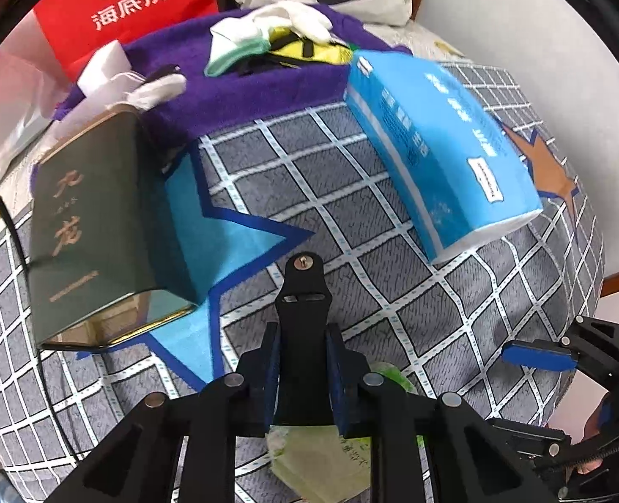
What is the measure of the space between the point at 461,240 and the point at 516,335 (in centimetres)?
11.1

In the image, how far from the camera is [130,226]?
0.274 ft

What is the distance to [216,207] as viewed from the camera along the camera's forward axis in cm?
15.3

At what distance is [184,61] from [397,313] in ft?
1.053

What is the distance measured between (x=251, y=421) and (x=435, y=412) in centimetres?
5.7

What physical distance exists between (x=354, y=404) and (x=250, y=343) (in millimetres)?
75

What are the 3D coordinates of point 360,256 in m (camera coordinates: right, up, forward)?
(0.030, -0.003, 0.152)

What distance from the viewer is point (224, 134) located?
0.564 feet

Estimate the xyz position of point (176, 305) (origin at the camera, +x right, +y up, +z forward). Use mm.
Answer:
(-65, -26, 114)

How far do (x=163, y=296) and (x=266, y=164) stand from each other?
112 millimetres

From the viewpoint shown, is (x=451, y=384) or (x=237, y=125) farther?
(x=237, y=125)

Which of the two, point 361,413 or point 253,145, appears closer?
point 361,413

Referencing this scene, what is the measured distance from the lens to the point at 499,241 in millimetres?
171

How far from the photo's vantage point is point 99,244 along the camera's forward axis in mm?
77

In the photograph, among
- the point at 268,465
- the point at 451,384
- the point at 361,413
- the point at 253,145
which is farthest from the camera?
the point at 253,145

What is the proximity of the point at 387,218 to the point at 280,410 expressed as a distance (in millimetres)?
130

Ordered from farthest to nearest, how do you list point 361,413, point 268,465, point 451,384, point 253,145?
point 253,145 > point 451,384 > point 268,465 > point 361,413

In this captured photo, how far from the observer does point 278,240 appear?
15.0 centimetres

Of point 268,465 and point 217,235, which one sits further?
point 217,235

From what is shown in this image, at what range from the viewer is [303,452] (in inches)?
3.52

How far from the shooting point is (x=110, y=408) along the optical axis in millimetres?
100

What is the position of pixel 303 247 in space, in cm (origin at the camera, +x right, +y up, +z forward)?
(-0.4, 0.2, 14.9)

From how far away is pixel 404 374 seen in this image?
0.130 m
